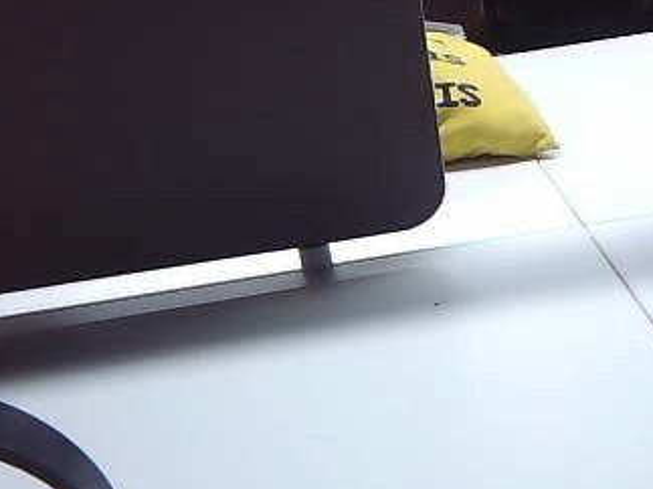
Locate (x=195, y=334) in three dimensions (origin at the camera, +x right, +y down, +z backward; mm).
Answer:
(-85, 59, -615)

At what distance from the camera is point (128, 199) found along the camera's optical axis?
65.3cm

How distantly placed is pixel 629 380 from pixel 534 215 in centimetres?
26.6

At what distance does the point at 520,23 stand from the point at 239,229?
8.835 feet

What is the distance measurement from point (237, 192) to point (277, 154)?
0.129 feet

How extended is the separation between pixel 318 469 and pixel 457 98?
49.6 centimetres

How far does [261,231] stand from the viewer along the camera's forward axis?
65.8 centimetres

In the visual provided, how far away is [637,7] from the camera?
3.082m

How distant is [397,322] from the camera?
576 millimetres

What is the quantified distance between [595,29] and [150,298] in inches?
109.17

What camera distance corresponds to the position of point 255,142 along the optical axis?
2.088ft

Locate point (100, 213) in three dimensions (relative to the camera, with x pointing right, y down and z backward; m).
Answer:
(-0.153, -0.021, -0.657)

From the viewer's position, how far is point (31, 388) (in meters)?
0.583

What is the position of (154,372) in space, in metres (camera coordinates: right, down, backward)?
(-0.103, 0.078, -0.574)

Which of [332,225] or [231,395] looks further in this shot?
[332,225]

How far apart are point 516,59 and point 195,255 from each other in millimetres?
768

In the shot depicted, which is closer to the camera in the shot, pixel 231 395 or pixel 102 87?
pixel 231 395

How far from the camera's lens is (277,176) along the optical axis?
0.644 m

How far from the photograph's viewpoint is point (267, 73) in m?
0.620

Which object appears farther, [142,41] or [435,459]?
[142,41]

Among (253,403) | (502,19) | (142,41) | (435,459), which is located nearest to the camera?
(435,459)

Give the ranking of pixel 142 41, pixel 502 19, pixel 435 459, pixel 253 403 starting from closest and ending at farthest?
pixel 435 459 → pixel 253 403 → pixel 142 41 → pixel 502 19

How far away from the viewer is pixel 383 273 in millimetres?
655
